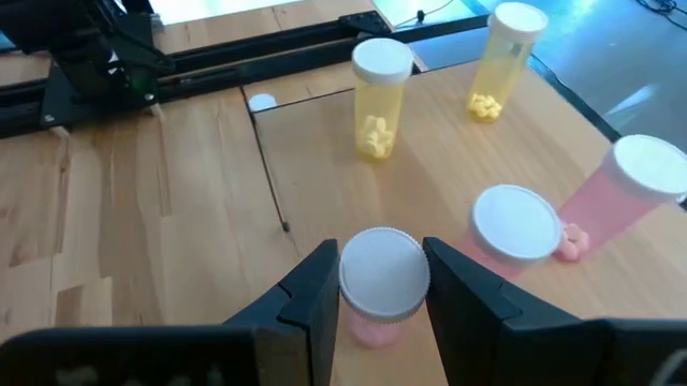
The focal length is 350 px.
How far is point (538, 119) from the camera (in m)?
0.22
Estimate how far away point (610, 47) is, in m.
1.95
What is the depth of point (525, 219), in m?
0.11
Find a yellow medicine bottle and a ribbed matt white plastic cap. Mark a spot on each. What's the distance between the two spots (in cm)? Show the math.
Yellow medicine bottle: pixel (382, 57), depth ≈ 15.4 cm
Ribbed matt white plastic cap: pixel (516, 225), depth ≈ 10.5 cm
Offset in the image plane ≈ 7.9 cm
Depth offset = 15.4 − 10.5 = 4.9 cm
Total distance = √(offset in the image plane² + depth offset²) = √(7.9² + 4.9²) = 9.3 cm
